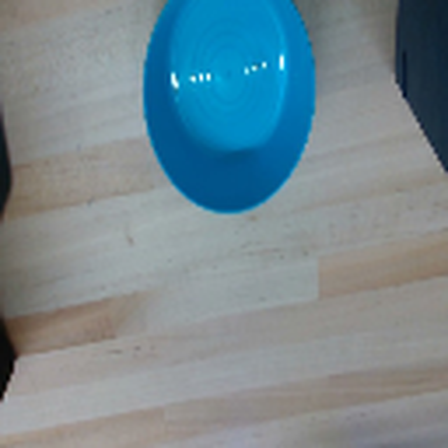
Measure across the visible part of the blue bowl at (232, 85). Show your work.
Physical size ~ 12.6 cm
Edge pixels: (145, 106), (313, 106)
Apparent size = 313 - 145 = 168 px
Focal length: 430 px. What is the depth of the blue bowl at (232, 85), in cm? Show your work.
Depth = focal length * physical size / apparent size = 430 * 12.6 / 168 = 32.2 cm
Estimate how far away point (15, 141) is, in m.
0.35
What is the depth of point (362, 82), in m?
0.34
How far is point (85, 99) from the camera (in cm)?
34.3
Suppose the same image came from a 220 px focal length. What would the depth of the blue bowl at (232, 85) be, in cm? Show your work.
Depth = focal length * physical size / apparent size = 220 * 12.6 / 168 = 16.5 cm
